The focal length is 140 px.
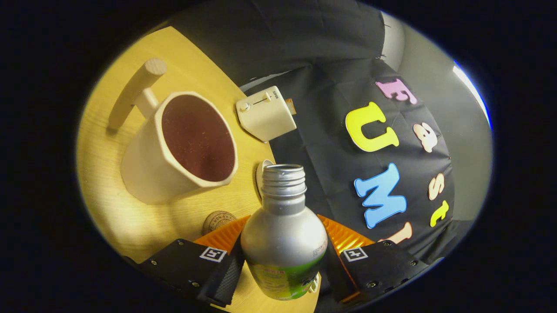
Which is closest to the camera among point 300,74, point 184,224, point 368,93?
point 184,224

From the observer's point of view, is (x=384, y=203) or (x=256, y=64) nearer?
(x=384, y=203)

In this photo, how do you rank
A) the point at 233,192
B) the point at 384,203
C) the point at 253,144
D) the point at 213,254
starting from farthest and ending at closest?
the point at 384,203, the point at 253,144, the point at 233,192, the point at 213,254

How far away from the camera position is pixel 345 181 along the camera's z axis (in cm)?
65.2

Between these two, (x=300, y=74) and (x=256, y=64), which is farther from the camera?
(x=300, y=74)

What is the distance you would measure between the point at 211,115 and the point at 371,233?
2.866ft

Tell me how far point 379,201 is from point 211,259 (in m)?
0.792

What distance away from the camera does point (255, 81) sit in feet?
2.802

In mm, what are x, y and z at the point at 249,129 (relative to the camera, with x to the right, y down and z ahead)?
(-93, -110, 398)

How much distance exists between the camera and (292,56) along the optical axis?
0.700 metres

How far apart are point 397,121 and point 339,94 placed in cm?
42.8

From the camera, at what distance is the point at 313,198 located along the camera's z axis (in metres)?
0.666

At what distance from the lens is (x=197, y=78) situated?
256 millimetres

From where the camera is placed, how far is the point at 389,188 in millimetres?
595

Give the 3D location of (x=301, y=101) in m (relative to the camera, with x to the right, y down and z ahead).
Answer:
(0.114, -0.410, 0.771)

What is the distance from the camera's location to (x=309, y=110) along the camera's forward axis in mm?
752

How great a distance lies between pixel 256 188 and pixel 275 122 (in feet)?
0.770

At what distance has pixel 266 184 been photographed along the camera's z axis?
0.091 metres

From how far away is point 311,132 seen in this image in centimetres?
72.6

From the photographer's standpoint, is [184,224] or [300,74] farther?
[300,74]

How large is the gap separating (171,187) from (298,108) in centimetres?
80.8

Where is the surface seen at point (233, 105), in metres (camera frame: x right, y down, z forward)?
(-0.160, -0.215, 0.417)

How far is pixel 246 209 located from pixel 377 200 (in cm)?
68.3
